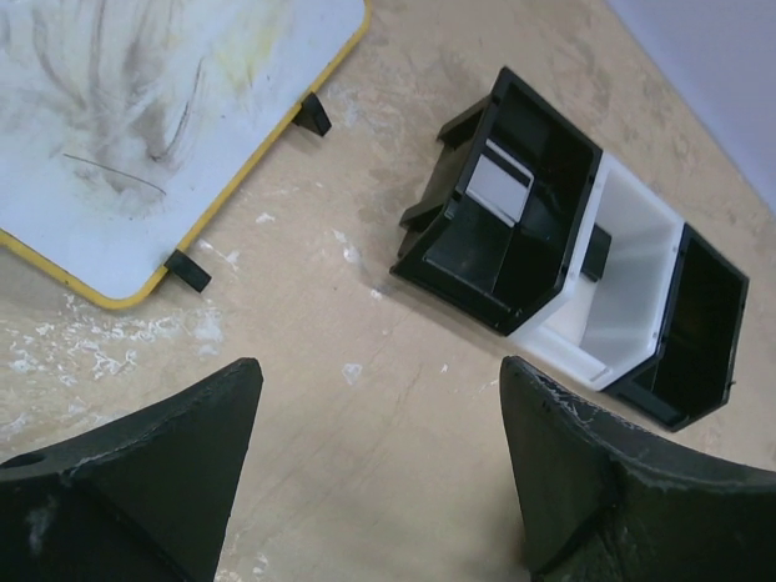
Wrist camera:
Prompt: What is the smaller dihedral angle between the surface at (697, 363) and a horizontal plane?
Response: Roughly 85 deg.

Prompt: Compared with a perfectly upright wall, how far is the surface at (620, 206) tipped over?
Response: Roughly 4 deg.

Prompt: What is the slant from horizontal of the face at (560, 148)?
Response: Roughly 88 deg.

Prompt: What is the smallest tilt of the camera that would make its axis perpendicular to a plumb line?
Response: Roughly 64 deg.

